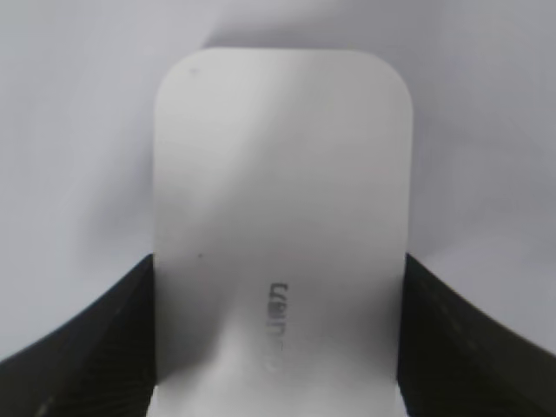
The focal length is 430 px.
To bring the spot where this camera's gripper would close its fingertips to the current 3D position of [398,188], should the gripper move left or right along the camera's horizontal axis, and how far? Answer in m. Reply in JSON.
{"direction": "right", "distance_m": 0.029}

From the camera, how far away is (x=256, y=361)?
10.5 cm

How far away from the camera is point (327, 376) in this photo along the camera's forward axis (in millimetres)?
106

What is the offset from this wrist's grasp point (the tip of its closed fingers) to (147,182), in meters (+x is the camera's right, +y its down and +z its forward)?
(-0.041, -0.029, 0.016)

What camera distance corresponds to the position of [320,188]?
101 millimetres

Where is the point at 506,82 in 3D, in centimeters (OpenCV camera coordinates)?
(7.0, -3.4, 13.4)

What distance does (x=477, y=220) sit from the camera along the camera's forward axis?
0.463ft

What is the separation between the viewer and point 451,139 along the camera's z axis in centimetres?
13.6

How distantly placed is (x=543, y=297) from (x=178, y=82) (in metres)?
0.138

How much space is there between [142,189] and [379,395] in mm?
91

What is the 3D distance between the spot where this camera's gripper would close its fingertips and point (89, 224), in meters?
0.065

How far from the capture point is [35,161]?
0.135 metres

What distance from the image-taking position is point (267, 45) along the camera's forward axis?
0.426 feet

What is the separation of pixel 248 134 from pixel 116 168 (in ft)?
0.189

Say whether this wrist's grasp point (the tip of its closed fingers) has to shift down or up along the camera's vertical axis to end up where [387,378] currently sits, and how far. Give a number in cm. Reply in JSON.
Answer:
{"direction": "down", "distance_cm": 2.1}

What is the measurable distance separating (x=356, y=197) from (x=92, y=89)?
0.087 meters

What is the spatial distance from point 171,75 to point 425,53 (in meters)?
0.079

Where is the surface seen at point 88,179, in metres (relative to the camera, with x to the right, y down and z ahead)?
(-0.061, -0.004, 0.136)

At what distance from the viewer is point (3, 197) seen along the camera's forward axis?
0.136 metres

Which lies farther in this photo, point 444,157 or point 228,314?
point 444,157

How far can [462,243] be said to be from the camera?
5.61 inches

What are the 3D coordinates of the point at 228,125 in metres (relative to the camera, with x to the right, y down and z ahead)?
(-0.012, -0.016, 0.099)

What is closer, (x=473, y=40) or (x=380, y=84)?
(x=380, y=84)

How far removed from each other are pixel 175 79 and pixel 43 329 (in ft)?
0.339
